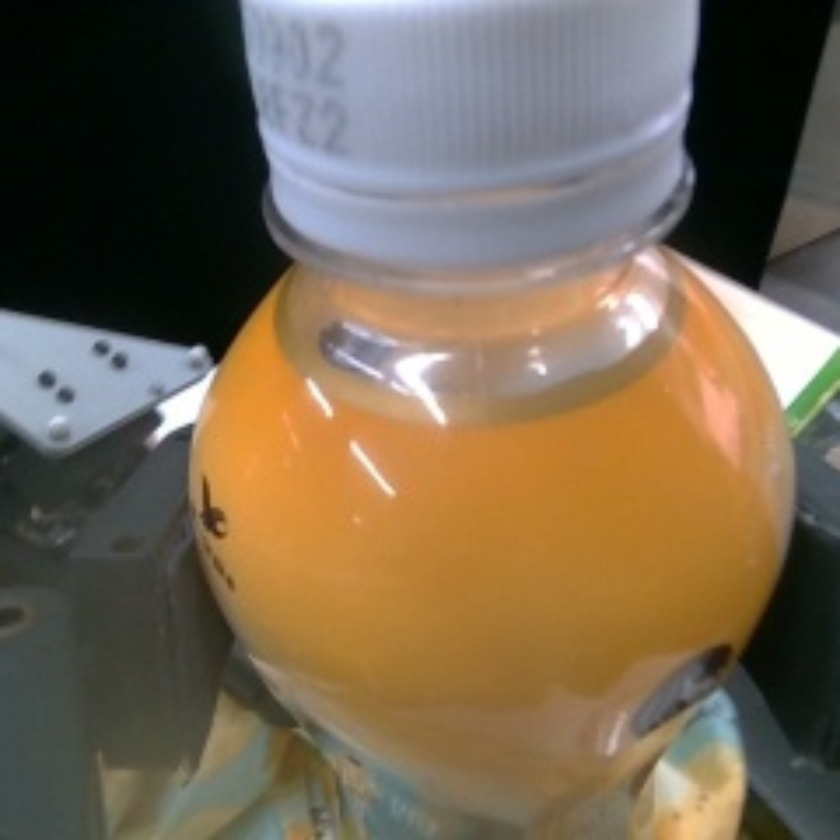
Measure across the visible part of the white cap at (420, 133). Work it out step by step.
Actual size ~ 3.0 cm
Edges: (260, 133), (680, 133)
Size in pixels = 680 - 260 = 420 px
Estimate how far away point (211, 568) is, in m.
0.073
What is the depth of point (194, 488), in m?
0.074
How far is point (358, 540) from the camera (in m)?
0.060
